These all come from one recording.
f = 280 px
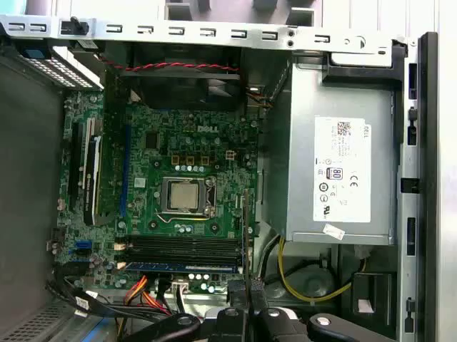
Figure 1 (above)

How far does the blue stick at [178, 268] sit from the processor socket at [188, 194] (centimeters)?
8.6
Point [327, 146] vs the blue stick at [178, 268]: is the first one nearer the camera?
yes
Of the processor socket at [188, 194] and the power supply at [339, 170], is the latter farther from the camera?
no
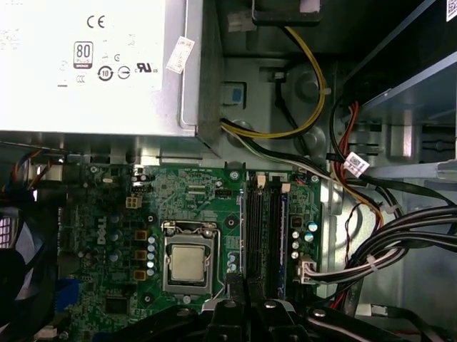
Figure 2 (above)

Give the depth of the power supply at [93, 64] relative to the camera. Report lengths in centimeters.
12.2
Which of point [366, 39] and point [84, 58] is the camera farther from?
point [366, 39]
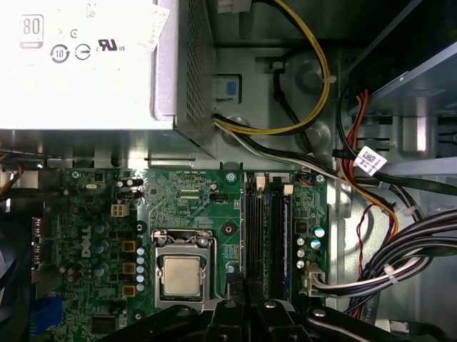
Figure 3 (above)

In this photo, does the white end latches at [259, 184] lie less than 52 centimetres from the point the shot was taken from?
yes
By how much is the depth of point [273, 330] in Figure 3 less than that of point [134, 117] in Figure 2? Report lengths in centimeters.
3.4
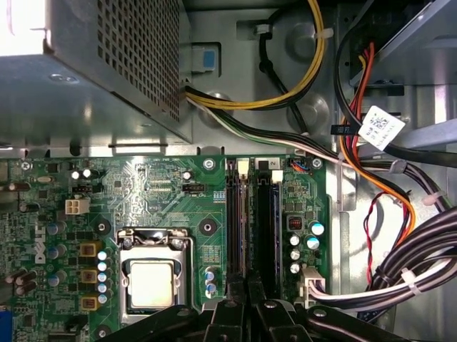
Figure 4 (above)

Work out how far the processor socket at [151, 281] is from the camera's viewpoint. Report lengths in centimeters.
19.0
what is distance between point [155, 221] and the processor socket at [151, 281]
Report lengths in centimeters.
4.0
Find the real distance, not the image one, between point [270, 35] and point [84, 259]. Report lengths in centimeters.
20.7
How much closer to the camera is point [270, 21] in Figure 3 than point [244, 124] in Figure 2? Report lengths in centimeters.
7.1
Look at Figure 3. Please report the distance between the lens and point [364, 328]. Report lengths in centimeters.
9.0
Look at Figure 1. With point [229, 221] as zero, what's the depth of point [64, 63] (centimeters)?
-7.3
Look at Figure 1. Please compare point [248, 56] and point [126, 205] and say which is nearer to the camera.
point [248, 56]
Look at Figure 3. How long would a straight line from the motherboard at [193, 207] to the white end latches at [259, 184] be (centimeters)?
5.9
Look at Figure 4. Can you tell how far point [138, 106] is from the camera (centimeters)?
10.2
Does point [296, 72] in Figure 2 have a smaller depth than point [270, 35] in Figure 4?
no
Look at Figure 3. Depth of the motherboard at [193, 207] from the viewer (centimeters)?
23.5
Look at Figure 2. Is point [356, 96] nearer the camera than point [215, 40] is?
no
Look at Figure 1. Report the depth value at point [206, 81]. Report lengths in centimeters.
24.4
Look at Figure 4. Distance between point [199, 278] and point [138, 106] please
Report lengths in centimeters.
13.2
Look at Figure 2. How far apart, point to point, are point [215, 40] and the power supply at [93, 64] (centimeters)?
8.2
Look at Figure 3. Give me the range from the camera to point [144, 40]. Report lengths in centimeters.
9.5
